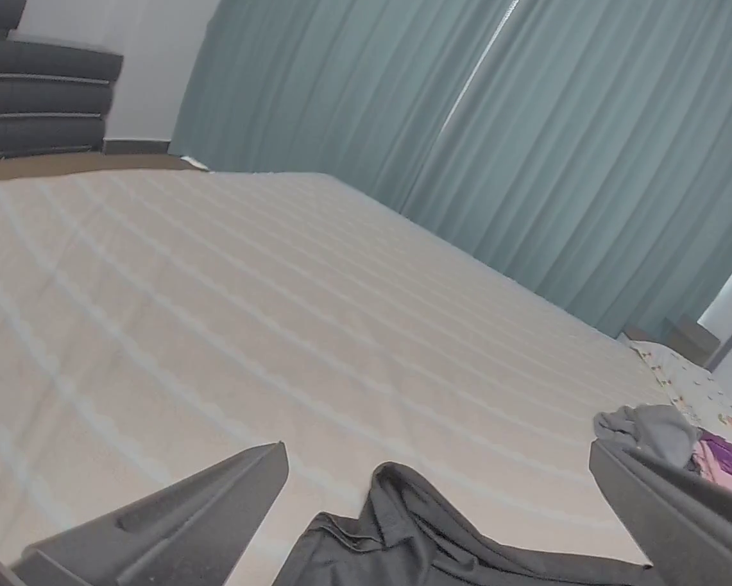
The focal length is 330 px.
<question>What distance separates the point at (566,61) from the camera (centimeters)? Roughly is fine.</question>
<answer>111 cm</answer>
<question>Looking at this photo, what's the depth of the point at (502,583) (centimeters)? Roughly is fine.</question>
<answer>22 cm</answer>
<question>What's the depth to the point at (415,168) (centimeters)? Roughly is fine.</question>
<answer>153 cm</answer>
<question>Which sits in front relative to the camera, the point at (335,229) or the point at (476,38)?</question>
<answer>the point at (335,229)</answer>
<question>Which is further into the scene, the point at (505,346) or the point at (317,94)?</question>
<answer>the point at (317,94)</answer>
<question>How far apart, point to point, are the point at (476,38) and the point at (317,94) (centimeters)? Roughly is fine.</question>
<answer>83 cm</answer>
